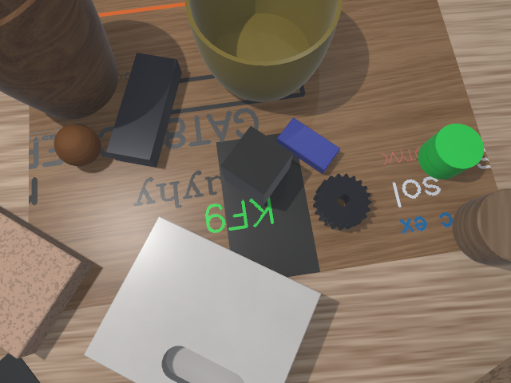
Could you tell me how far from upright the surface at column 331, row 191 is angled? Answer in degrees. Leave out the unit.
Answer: 90
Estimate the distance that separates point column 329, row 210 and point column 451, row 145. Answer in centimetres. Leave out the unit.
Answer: 9.4
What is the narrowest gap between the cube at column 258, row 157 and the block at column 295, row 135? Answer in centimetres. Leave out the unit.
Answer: 1.1
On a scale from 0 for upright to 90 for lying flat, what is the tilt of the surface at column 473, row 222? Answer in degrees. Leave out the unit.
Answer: 1
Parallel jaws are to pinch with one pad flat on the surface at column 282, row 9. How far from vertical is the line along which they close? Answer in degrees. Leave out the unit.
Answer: 71
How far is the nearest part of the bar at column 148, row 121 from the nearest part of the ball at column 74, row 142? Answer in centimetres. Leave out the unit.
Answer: 0.8
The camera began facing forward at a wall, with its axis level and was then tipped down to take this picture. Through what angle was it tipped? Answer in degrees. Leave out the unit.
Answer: 76
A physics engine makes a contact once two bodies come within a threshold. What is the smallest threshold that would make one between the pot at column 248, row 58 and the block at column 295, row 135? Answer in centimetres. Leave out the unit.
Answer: 1.8
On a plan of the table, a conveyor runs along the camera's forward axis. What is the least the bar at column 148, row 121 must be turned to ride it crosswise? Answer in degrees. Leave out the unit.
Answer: 79
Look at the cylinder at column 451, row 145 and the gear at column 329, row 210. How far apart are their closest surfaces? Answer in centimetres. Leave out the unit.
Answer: 5.0
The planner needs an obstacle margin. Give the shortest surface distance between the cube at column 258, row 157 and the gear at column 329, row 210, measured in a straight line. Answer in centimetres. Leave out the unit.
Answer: 2.6
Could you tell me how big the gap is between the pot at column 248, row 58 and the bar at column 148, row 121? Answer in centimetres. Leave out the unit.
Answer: 2.0
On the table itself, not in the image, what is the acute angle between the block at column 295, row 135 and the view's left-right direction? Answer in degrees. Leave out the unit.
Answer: 36
